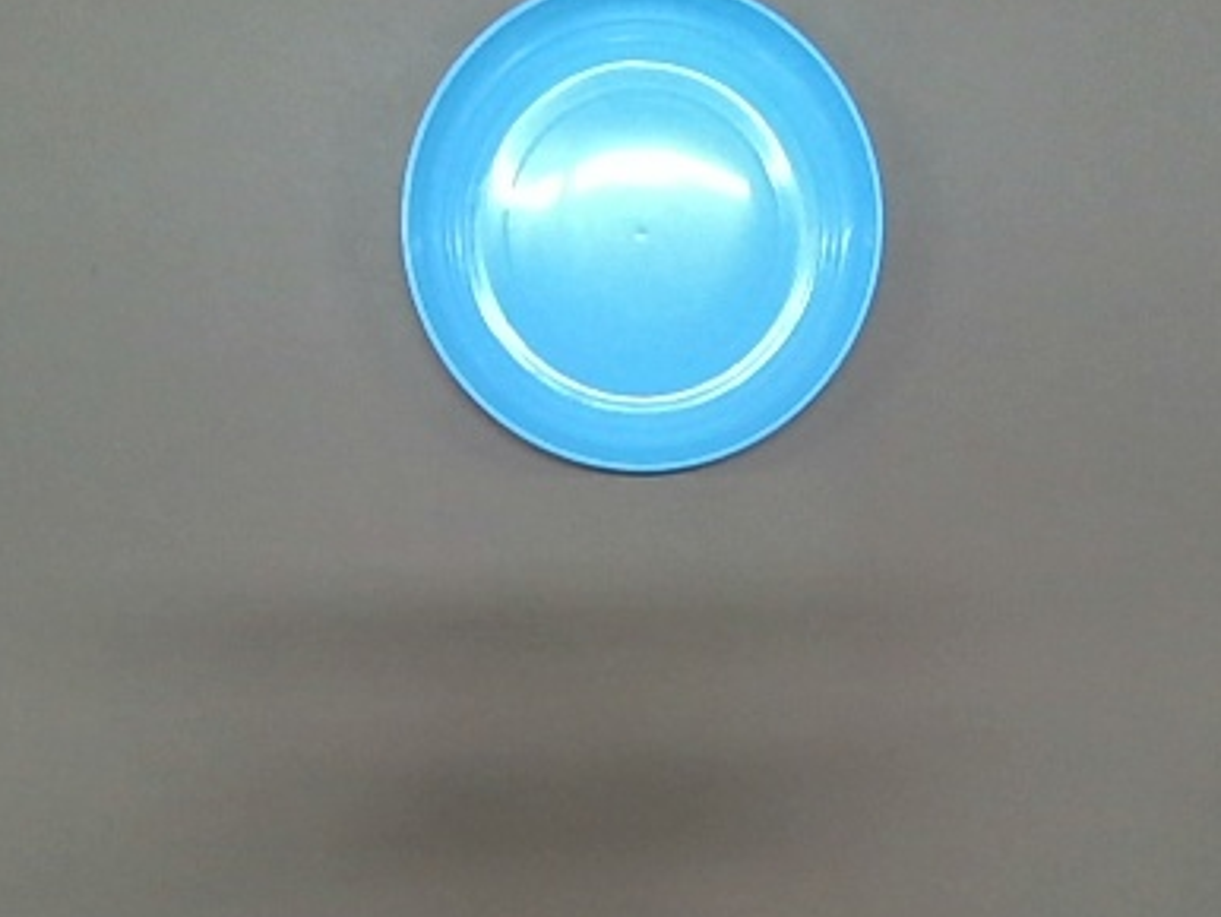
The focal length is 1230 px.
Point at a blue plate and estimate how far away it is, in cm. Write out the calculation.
Position in the image: (643, 172)
Edges: (403, 221), (880, 221)
Size in the image = 880 - 403 = 477 px
Real size ≈ 19.7 cm
Distance = focal length * real size / size in the image = 1230 * 19.7 / 477 = 50.8 cm
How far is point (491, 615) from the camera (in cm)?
55.6
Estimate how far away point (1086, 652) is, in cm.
57.3
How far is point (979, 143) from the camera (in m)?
0.52
